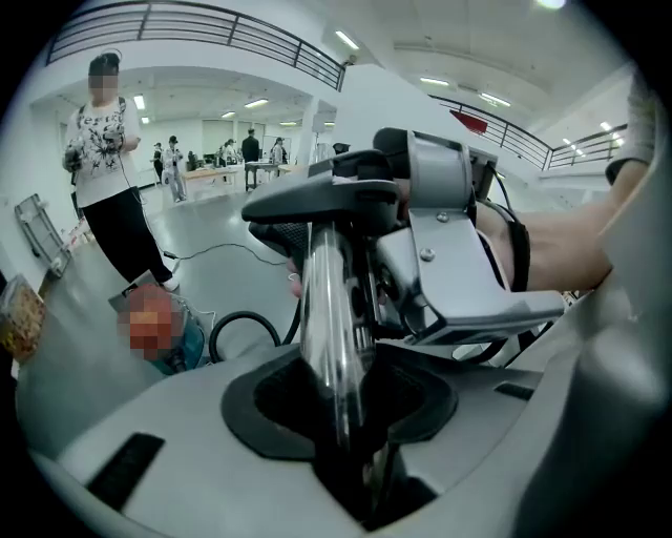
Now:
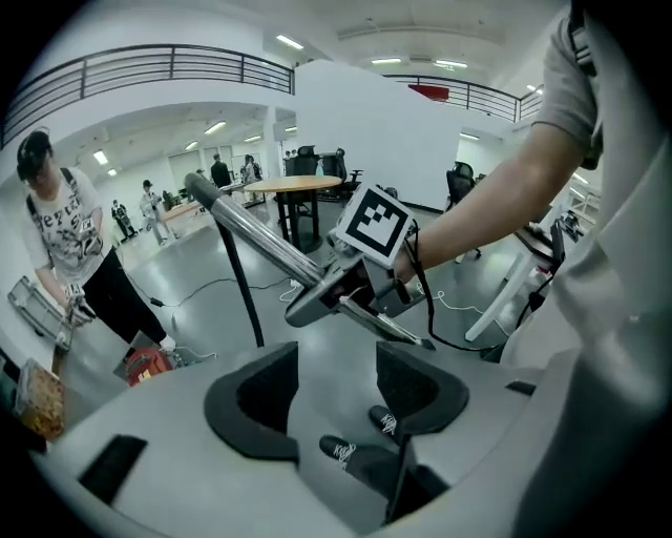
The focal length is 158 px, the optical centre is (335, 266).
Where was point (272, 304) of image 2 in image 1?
[281, 280]
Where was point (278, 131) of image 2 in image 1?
[317, 123]
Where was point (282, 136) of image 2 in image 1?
[320, 128]
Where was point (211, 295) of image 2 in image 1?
[220, 258]
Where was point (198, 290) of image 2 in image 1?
[206, 250]
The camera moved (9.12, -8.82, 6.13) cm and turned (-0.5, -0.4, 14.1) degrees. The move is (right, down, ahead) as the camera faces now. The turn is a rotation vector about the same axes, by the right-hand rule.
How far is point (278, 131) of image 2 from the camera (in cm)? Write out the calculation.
Same point in image 1: (317, 123)
Lens distortion: too large to triangulate
Depth ≈ 272.4 cm
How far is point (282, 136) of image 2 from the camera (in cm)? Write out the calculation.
Same point in image 1: (320, 128)
Lens distortion: too large to triangulate
Depth ≈ 282.4 cm
